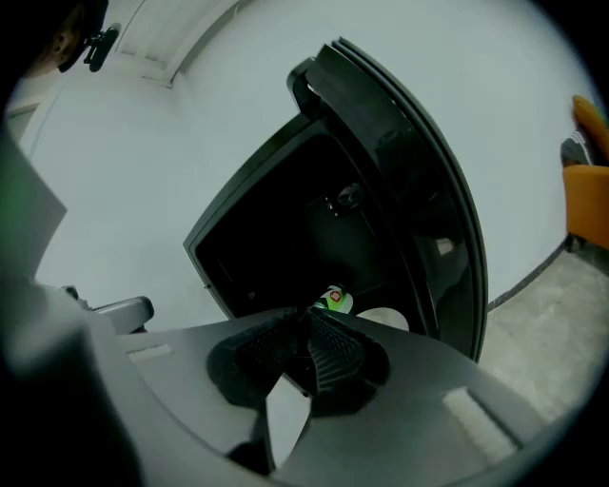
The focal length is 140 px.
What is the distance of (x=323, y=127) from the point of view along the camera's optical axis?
0.408 feet

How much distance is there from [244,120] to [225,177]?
0.991ft

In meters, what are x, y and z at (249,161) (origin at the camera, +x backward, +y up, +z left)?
(-0.159, 0.100, 0.069)

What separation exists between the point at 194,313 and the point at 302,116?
0.639 metres

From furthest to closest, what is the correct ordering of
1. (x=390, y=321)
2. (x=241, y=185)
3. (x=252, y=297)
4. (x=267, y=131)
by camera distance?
1. (x=267, y=131)
2. (x=252, y=297)
3. (x=390, y=321)
4. (x=241, y=185)

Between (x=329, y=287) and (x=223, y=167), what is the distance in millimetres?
770

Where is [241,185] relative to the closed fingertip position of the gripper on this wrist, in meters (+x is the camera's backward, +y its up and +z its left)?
(-0.068, 0.126, 0.077)

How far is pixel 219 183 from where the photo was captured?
0.675m

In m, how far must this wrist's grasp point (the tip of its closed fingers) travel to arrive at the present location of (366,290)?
0.437

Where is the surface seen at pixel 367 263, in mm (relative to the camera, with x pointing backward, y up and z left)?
(-449, -76, -207)

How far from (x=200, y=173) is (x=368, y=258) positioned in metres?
0.948

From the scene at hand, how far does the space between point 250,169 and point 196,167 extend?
32.15 inches

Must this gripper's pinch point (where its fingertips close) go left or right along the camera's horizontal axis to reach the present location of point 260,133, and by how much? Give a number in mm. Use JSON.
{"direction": "left", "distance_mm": 194}

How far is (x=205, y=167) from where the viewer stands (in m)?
0.682

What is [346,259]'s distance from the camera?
472mm

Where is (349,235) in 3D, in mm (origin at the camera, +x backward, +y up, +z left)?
(-447, 18, -143)

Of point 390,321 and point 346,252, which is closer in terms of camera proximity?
point 390,321

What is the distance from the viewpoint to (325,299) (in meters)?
0.388

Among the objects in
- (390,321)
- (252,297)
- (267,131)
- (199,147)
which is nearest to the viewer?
(390,321)

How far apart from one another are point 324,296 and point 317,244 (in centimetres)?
17.6

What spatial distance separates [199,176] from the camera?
0.656m

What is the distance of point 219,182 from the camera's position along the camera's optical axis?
675 millimetres

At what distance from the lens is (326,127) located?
0.406 ft

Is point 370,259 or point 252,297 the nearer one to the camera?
point 252,297

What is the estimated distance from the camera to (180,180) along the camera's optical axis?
0.557 m

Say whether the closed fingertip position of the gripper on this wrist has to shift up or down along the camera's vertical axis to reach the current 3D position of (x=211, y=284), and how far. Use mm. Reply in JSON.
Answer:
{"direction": "down", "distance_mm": 39}

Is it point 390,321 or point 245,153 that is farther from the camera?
point 245,153
